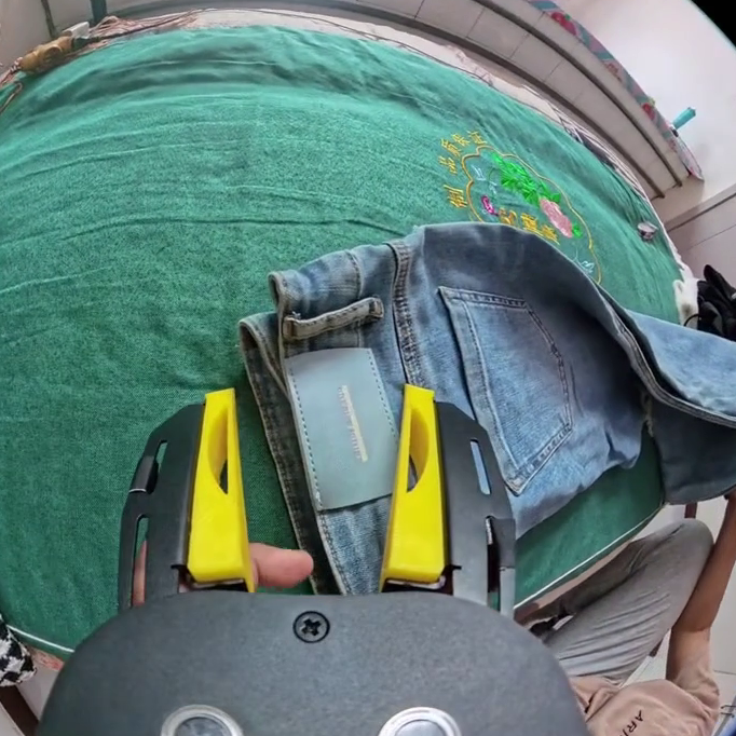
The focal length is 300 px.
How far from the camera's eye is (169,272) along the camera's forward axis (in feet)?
0.608

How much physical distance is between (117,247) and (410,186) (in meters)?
0.274

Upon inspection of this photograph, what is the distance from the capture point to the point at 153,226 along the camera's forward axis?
18.8 cm

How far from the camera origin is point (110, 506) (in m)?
0.138

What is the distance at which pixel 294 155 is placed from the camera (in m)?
0.243

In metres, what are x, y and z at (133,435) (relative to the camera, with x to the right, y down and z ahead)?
(-0.151, 0.042, 0.155)

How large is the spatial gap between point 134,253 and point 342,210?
6.79 inches

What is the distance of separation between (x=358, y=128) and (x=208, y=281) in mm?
248

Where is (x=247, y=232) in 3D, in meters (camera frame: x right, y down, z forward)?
(-0.089, -0.107, 0.211)

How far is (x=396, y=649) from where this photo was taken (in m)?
0.040

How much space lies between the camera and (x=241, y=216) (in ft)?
0.696

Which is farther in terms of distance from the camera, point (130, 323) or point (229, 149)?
point (229, 149)

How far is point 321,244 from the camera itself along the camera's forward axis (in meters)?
0.229

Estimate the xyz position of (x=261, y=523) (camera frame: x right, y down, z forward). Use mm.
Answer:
(-66, 100, 170)

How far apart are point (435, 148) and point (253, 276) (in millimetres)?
294

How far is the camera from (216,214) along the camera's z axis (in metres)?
0.206

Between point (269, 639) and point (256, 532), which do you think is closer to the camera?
point (269, 639)

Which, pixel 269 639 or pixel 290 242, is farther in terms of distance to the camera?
pixel 290 242

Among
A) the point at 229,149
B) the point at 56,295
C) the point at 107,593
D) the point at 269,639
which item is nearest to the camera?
the point at 269,639

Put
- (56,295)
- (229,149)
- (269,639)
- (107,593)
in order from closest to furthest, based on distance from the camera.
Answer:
(269,639), (107,593), (56,295), (229,149)

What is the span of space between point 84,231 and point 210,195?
114mm

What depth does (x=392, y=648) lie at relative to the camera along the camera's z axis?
1.59 inches
